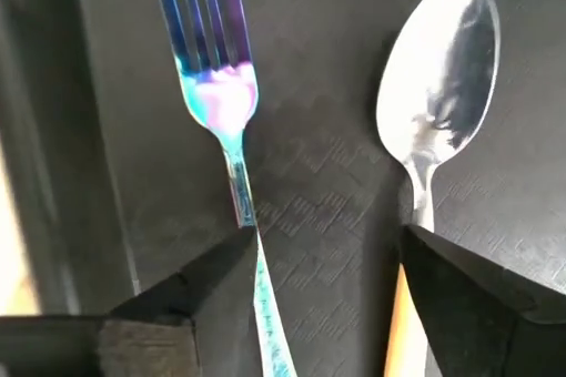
Which way should I slide the picture under the crop box to centre the spoon @ <438, 72>, left or right? left
Does moving the spoon @ <438, 72> rightward, as the camera sees it, eat into the gap between it and the fork @ <224, 100>? no
